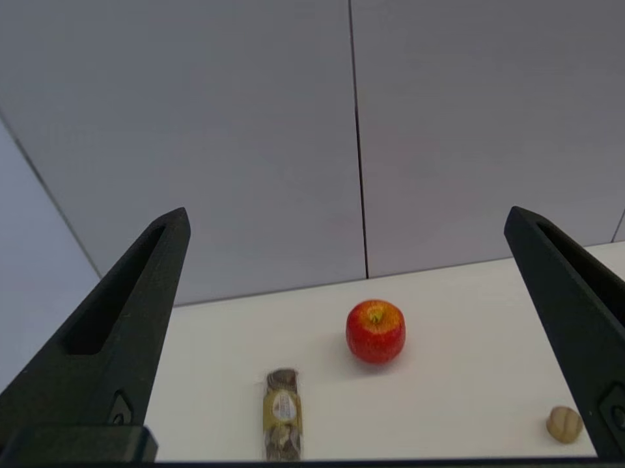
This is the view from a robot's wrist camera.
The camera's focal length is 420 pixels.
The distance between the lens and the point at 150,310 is 8.9 cm.
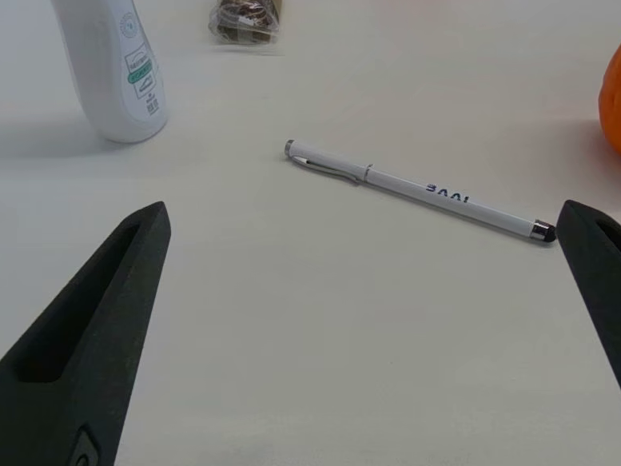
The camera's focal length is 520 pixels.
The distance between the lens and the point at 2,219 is 24.9 cm.
